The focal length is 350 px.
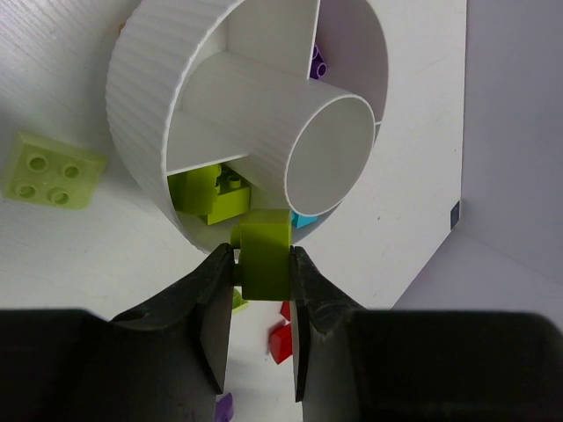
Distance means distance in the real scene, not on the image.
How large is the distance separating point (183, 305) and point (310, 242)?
34.9 centimetres

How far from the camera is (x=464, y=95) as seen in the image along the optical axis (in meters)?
0.508

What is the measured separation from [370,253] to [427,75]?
0.928 feet

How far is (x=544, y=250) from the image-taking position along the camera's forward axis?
69.3cm

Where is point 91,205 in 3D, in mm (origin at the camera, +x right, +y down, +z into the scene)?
(-119, -6, 222)

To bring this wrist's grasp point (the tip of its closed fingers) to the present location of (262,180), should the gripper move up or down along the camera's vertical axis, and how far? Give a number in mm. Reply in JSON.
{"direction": "up", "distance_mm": 33}

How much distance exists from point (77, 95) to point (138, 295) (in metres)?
0.166

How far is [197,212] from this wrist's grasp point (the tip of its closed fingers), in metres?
0.055

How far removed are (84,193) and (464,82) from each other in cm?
51.2

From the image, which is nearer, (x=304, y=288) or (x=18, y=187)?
(x=304, y=288)

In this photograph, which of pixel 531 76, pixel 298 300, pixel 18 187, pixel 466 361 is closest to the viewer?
pixel 466 361

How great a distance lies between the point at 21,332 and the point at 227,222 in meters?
0.193

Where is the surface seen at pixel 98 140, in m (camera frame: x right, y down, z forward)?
(-0.106, -0.044, 0.206)

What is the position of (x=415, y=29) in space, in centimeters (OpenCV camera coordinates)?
(14.6, -19.2, 35.4)

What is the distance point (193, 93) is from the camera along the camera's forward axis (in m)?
0.191

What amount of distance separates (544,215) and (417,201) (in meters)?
0.236

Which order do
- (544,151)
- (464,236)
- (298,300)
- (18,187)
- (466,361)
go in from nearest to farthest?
1. (466,361)
2. (298,300)
3. (18,187)
4. (544,151)
5. (464,236)

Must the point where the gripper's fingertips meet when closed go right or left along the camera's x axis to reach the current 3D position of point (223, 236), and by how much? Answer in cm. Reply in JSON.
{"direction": "left", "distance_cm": 2.7}

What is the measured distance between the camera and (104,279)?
0.839ft

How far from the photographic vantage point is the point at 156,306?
81mm

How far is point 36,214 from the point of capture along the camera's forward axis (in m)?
0.203

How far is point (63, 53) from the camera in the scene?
173 millimetres

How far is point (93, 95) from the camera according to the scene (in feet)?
0.629

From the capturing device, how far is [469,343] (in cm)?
3.2

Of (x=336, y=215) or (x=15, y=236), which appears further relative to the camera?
(x=336, y=215)

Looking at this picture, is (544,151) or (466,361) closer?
(466,361)

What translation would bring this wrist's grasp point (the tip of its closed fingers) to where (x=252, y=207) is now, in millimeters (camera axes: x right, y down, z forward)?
(-10, -21, 82)
